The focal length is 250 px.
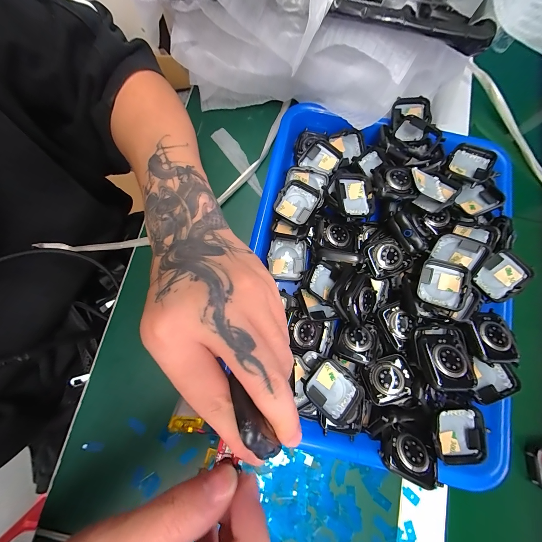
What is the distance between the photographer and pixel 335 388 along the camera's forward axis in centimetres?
20.9

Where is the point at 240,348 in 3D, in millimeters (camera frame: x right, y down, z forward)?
(-13, 34, 109)

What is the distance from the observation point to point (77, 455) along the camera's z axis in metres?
0.219

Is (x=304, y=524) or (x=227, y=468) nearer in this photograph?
(x=227, y=468)

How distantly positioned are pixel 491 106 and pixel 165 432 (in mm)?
516

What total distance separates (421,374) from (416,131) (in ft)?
0.788

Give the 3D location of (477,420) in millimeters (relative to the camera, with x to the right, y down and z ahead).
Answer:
(164, 119, 196)

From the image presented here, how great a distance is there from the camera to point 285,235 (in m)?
0.236

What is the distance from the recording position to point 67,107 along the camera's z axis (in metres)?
0.220

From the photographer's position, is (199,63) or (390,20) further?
(199,63)

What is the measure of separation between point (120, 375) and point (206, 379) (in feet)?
0.565

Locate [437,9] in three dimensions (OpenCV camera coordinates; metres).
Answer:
(0.126, -0.198, 0.187)

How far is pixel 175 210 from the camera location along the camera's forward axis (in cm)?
16.7

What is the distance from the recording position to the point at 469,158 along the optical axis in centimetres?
24.5

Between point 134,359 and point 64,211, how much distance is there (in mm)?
176

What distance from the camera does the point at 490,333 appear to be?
208mm

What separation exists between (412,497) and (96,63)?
18.40 inches

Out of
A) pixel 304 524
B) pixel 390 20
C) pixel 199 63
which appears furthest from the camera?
pixel 199 63

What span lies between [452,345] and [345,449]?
0.121 metres

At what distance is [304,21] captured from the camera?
19.7cm

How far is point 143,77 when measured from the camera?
0.744ft

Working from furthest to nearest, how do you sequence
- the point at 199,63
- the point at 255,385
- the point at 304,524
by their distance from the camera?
the point at 199,63
the point at 304,524
the point at 255,385
